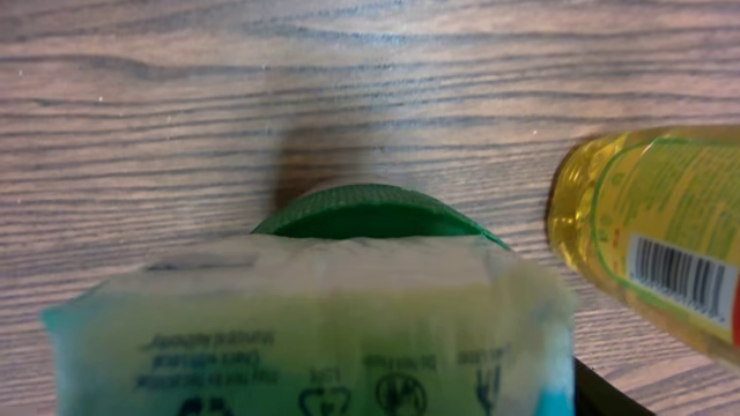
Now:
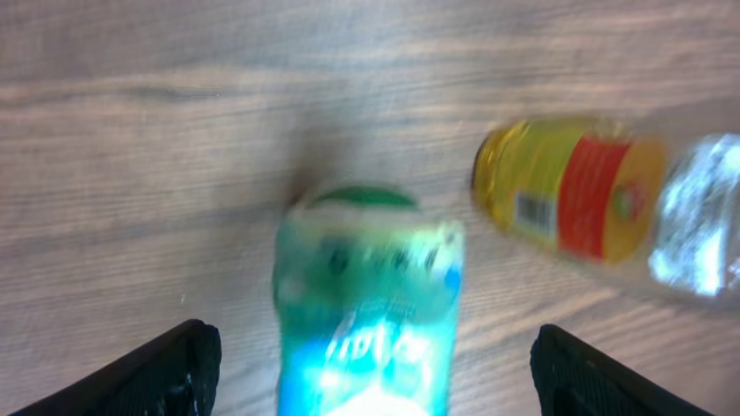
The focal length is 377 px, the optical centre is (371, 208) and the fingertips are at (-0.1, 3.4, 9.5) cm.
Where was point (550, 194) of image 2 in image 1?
[721, 261]
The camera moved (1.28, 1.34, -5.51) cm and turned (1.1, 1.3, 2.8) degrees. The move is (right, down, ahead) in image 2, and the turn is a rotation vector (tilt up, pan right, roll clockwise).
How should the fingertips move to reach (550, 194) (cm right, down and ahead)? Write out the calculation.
In image 1: (721, 261)
Lens distortion: small
Without the rotation = (721, 261) rotated by (-1.1, -1.3, -2.8) degrees = (709, 251)
Parallax in x = 709 - 550 = 159 px
Pixels from centre = 709 - 371 = 338 px
Depth = (focal length × move right - pixels from centre × move ahead) / parallax = (377 × 1.28 - 338 × (-5.51)) / 159 = (482.56 - (-1862.38)) / 159 = 2344.94 / 159 = 14.7 cm
Right of the camera = (x - centre x) × depth / focal length = (550 - 371) × 14.7 / 377 = 7.0 cm
Down from the camera = (y - centre y) × depth / focal length = (194 - 208) × 14.7 / 377 = -0.5 cm
From the fingertips = (right, down, depth) - fingertips = (7.0, -0.5, 14.7) - (-0.1, 3.4, 9.5) = (7.1, -3.9, 5.2) cm
Between the fingers? no
